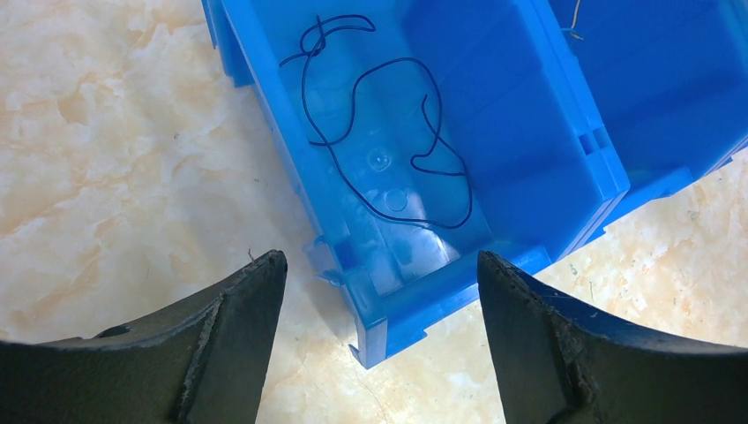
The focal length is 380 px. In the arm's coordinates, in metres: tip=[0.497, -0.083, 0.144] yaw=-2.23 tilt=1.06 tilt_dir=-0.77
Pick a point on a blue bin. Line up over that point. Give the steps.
Blue bin: pixel (526, 132)
Spot straight below the gripper: (343, 269)
Offset right in the picture ≈ 0.099 m
Offset up in the picture ≈ 0.080 m
Picture right, in the arm's axes = (cos(yaw), sin(yaw)) = (cos(-2.23), sin(-2.23)) = (-0.612, -0.790)
Picture up, in the arm's axes = (-sin(yaw), cos(yaw)) = (0.790, -0.612)
Move = offset right * picture right + offset up * picture up = 0.099 * (-0.612, -0.790) + 0.080 * (0.790, -0.612) = (0.003, -0.127) m
Goal = tip + move = (0.497, -0.083) + (0.003, -0.127) = (0.500, -0.210) m
Distance to move = sqrt(0.003^2 + (-0.127)^2) = 0.127 m
Lined up before the move (within 0.02 m)? 0.127 >= 0.02, so no
